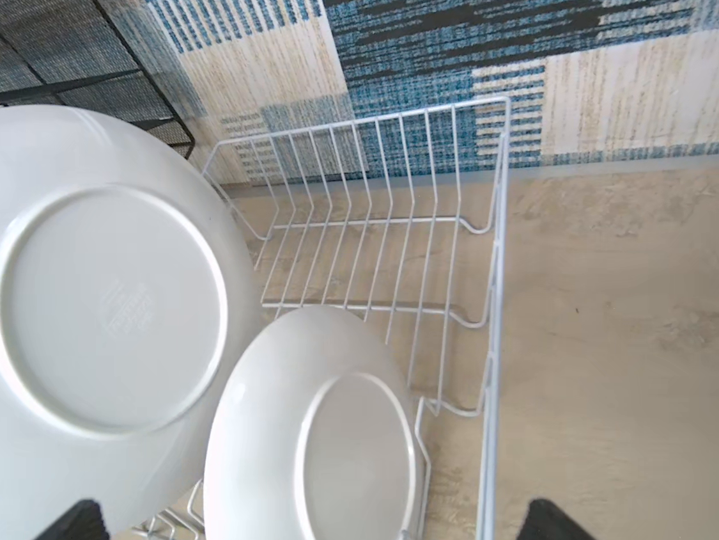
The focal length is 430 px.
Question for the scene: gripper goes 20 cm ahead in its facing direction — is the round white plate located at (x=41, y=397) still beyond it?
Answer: no
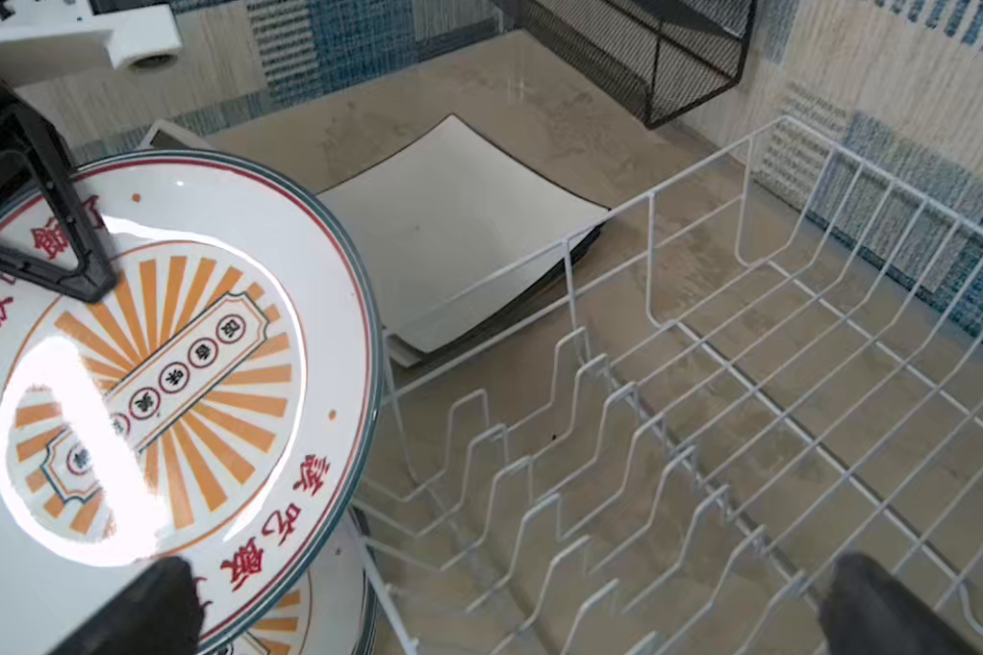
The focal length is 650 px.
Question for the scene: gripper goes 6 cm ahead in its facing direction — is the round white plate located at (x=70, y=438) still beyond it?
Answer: yes
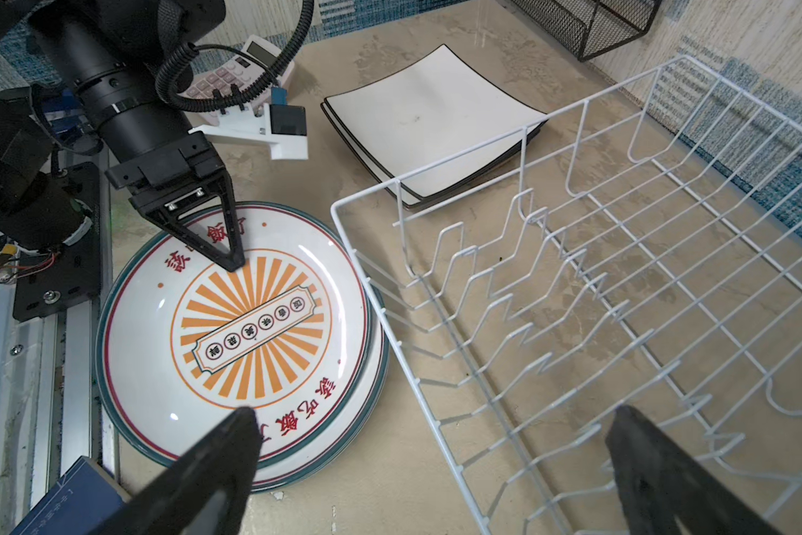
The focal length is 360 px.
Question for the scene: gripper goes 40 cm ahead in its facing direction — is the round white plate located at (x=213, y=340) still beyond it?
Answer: no
